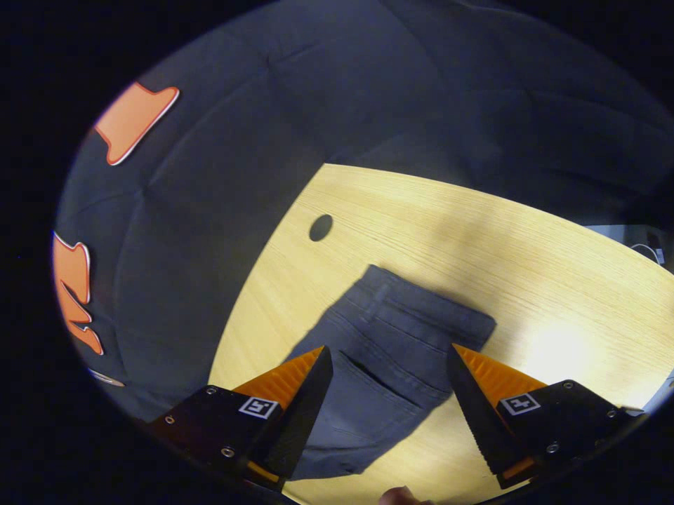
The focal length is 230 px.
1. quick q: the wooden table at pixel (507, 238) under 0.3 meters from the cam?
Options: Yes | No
Yes
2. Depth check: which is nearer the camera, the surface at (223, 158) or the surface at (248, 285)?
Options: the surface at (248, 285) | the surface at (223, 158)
the surface at (223, 158)
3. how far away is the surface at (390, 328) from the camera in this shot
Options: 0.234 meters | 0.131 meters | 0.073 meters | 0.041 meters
0.234 meters
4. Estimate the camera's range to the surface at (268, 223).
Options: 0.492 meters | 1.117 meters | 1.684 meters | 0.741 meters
0.492 meters
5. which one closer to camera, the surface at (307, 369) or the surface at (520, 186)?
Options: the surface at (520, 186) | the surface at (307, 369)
the surface at (307, 369)
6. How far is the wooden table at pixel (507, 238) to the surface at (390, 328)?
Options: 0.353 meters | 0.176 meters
0.176 meters
